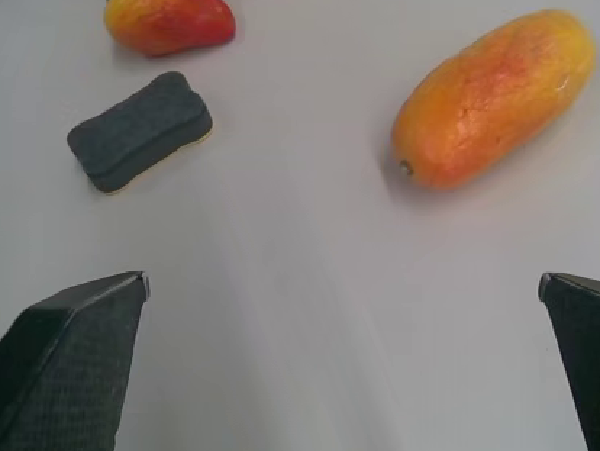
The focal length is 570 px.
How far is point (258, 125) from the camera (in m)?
0.32
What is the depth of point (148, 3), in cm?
30.7
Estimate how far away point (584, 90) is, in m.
0.29
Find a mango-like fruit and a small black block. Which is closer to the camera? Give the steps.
Mango-like fruit: at (506, 87), depth ≈ 24.8 cm
Small black block: at (164, 116), depth ≈ 29.7 cm
Comparison: 24.8 < 29.7
Answer: mango-like fruit
